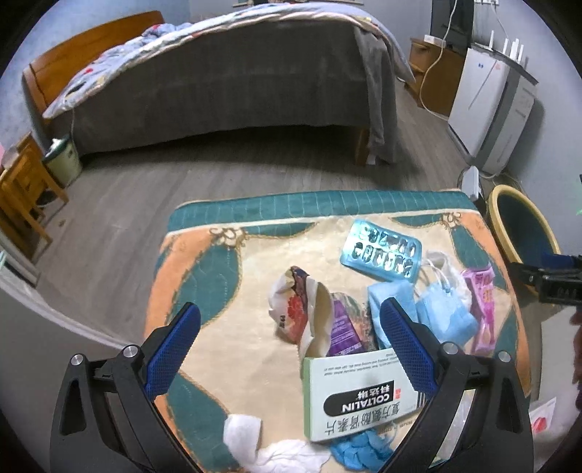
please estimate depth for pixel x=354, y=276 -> Around 252 millimetres.
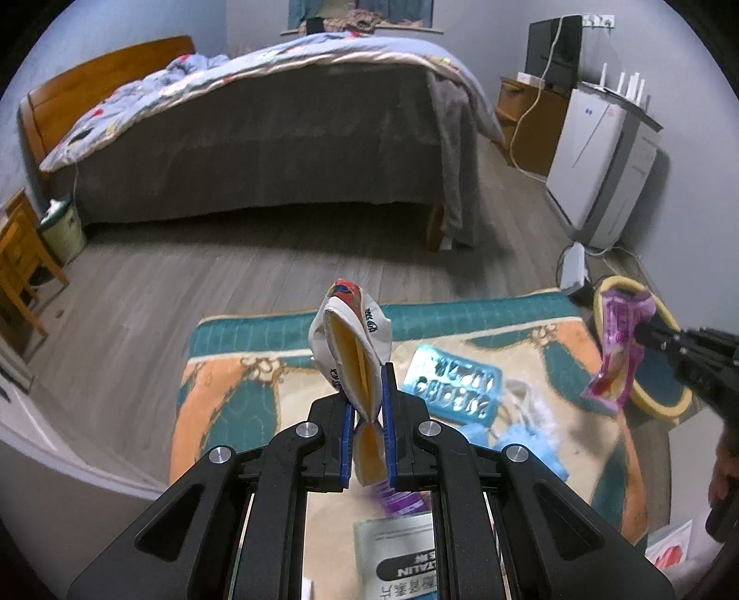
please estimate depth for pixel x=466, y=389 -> Around 262 millimetres.
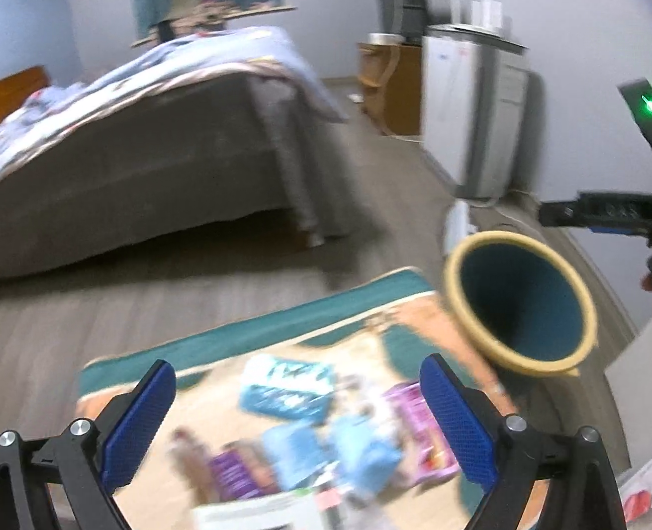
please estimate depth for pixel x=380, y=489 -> Around 215 millimetres.
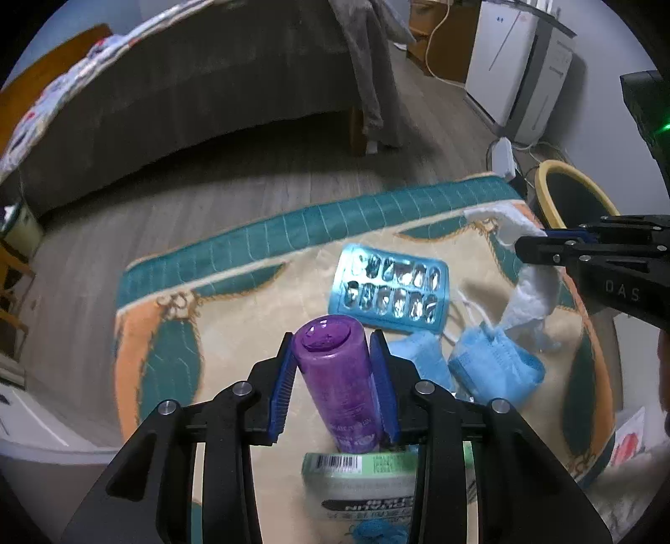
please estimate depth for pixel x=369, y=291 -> Around 211 millimetres.
